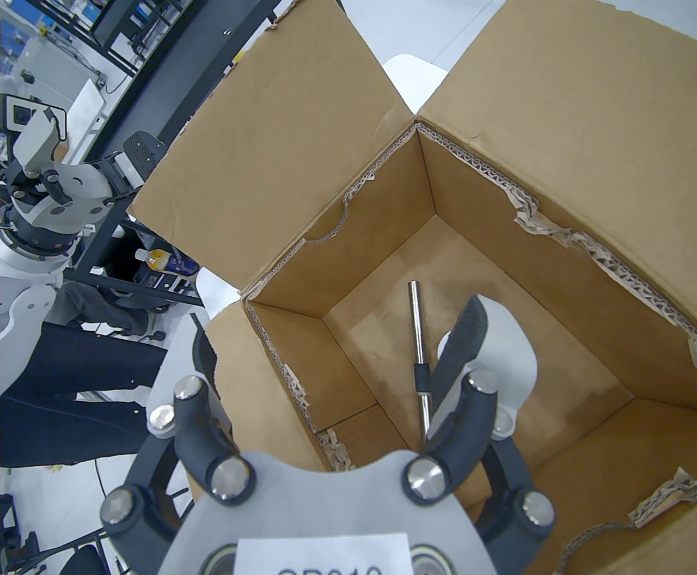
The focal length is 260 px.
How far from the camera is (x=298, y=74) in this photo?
18.8 cm

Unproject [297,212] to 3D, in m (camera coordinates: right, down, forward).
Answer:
(-0.038, -0.069, 0.246)

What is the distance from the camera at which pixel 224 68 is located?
449 millimetres

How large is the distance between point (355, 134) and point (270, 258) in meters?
0.14

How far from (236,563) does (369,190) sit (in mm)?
257

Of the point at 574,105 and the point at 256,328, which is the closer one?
the point at 574,105

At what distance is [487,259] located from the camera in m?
0.31

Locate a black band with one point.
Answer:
(422, 378)

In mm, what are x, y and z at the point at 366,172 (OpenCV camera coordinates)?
(26, -104, 239)

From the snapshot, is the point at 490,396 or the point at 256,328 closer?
the point at 490,396

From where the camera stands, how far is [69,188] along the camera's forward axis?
21.8 centimetres

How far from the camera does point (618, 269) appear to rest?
0.14 metres

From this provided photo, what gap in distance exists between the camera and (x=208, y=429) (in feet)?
0.22

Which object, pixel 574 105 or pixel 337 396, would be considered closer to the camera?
pixel 574 105

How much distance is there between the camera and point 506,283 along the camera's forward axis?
0.29m

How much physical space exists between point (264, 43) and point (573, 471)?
1.356 feet

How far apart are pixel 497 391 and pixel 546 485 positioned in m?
0.25

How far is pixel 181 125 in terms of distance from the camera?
46.1 centimetres
